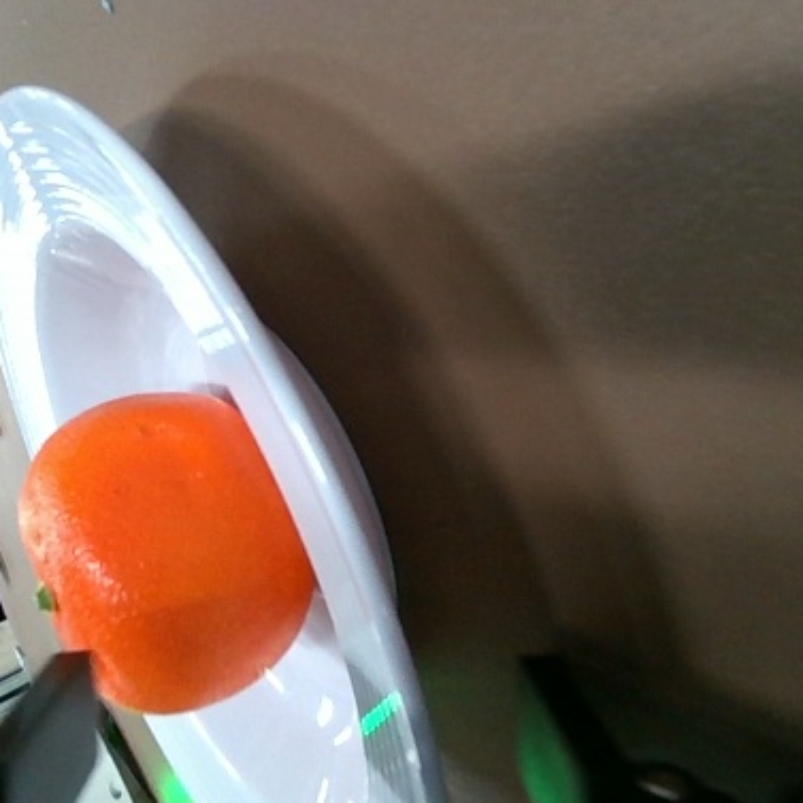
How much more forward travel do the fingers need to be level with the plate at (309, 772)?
4 cm.
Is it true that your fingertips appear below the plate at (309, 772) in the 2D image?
No.
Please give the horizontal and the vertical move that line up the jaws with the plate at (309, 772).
Go 0 cm left and 5 cm down.
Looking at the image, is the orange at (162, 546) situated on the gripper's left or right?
I'm going with left.
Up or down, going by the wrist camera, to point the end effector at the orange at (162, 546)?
Move the hand up.
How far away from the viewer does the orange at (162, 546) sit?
Close to 17 cm.
